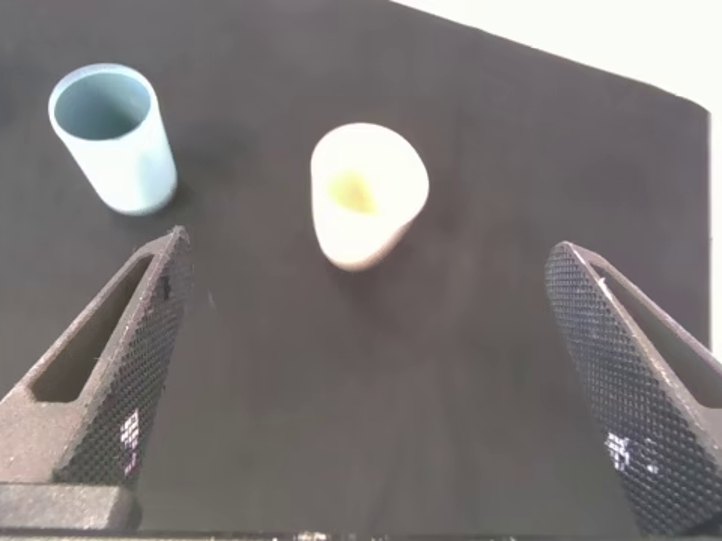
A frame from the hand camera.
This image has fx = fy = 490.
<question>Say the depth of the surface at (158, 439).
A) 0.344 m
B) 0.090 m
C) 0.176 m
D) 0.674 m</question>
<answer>A</answer>
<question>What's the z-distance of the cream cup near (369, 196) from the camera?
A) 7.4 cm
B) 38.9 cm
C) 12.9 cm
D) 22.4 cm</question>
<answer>B</answer>
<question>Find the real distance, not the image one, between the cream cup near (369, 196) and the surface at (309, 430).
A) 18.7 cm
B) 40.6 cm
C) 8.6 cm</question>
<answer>A</answer>
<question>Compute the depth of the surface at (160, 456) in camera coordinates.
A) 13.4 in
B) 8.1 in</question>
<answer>A</answer>
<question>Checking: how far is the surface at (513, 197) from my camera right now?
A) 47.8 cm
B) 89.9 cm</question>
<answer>A</answer>
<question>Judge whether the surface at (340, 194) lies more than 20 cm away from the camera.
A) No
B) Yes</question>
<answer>B</answer>
